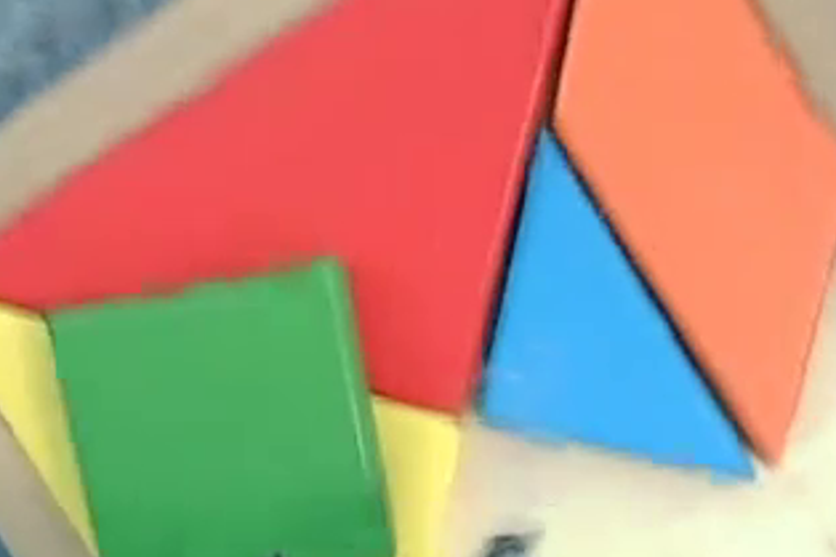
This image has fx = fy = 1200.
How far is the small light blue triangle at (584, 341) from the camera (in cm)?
13.7
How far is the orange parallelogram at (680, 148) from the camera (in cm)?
12.6
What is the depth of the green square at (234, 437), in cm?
14.0
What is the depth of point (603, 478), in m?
0.149
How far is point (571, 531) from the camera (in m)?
0.151
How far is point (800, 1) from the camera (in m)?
0.132
